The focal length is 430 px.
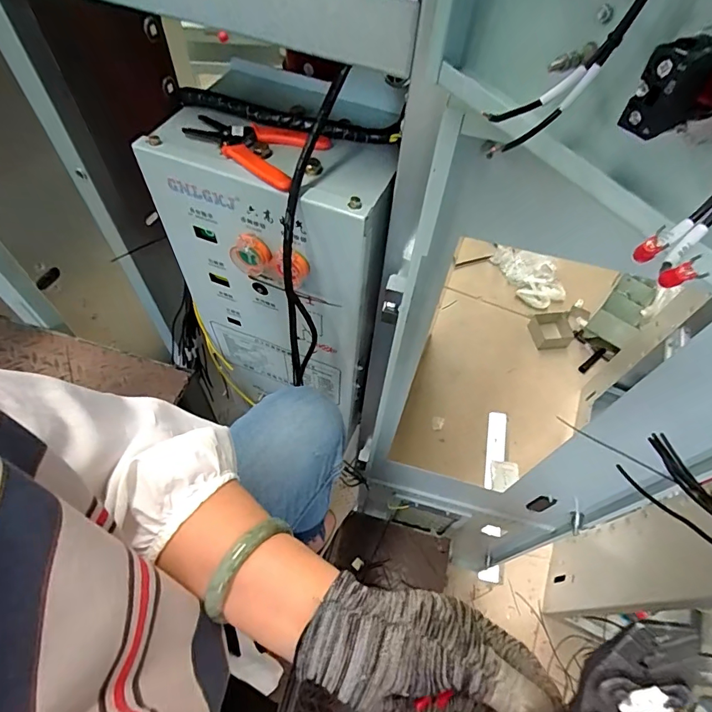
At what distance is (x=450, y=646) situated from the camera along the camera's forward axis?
9.23 inches

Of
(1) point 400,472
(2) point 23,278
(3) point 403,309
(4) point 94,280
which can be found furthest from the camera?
(4) point 94,280

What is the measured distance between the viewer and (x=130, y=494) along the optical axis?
0.282 meters

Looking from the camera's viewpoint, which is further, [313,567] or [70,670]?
[313,567]

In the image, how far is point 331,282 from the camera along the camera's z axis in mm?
511

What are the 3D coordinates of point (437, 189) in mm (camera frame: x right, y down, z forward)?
(67, -137, 357)

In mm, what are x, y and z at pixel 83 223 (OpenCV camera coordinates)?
(-665, -324, 1059)

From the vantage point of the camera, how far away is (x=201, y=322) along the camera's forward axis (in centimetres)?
70.0

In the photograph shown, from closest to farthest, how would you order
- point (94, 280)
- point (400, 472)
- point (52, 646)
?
point (52, 646)
point (400, 472)
point (94, 280)

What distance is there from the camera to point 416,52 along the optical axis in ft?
1.048

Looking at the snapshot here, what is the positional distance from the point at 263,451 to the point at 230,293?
0.776ft

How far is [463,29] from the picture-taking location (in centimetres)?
27.1

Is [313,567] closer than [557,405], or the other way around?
[313,567]

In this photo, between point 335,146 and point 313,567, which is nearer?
point 313,567

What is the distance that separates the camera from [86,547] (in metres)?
0.216

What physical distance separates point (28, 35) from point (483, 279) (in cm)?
206.5

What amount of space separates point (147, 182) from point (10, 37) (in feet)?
0.542

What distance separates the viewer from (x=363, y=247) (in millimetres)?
446

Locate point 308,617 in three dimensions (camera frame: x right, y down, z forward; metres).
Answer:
(-0.028, 0.152, 0.252)

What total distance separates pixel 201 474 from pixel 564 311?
7.199 feet

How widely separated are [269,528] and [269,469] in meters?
0.200

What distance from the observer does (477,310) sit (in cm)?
202.2

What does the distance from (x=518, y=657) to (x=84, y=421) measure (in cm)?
29.7
